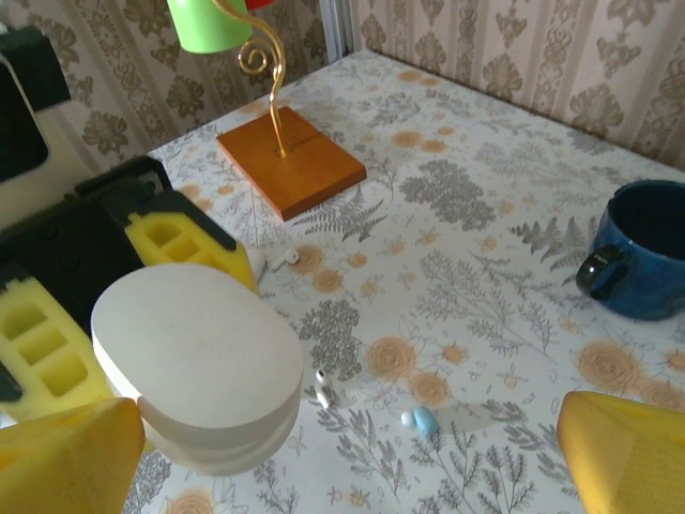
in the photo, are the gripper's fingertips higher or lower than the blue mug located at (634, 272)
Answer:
lower
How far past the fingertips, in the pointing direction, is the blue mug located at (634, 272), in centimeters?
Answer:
20.6
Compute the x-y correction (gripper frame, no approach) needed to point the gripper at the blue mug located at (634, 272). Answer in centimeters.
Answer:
right: 21.8 and down: 7.1
